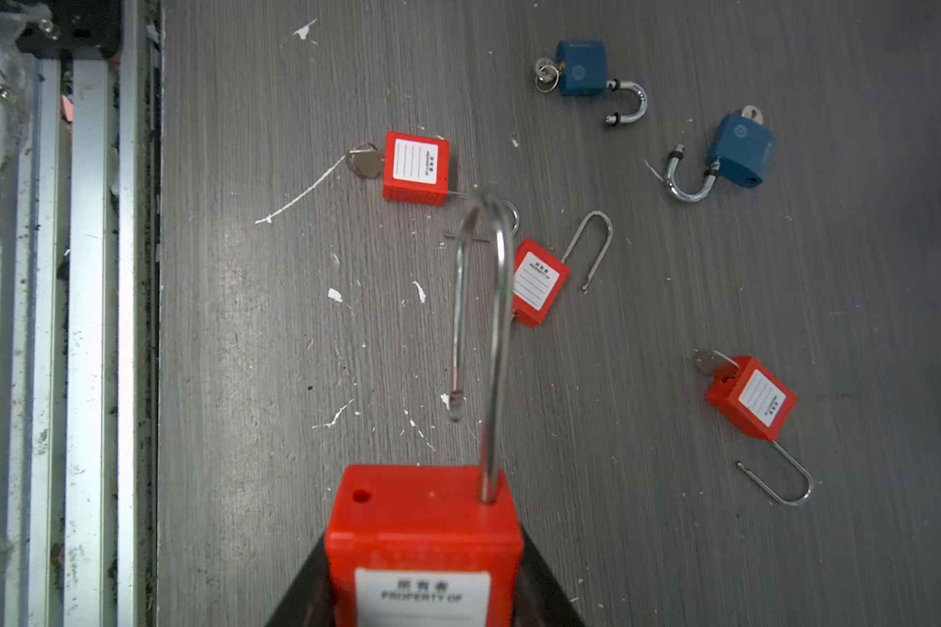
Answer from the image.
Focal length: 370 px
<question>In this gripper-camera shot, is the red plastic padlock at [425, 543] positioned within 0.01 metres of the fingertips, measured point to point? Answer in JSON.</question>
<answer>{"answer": false}</answer>
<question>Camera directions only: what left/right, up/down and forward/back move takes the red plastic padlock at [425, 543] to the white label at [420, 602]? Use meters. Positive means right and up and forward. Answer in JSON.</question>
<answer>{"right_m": -0.001, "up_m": -0.013, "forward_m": 0.004}</answer>
